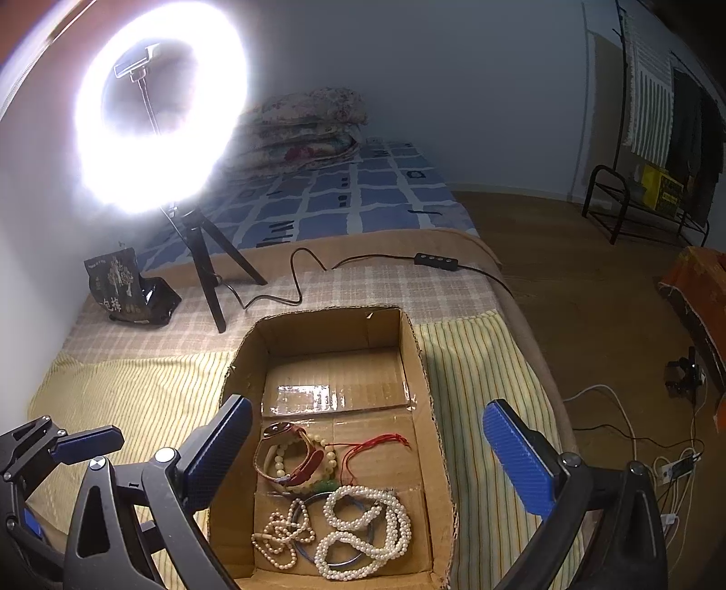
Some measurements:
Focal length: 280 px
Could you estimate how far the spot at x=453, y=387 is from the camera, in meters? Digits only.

0.28

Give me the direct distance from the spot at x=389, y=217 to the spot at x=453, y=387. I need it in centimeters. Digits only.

44

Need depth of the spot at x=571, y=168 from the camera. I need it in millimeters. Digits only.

1297

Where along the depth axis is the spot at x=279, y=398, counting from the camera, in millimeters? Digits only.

281

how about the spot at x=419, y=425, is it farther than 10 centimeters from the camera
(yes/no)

yes

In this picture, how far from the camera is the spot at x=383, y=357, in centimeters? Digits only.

31

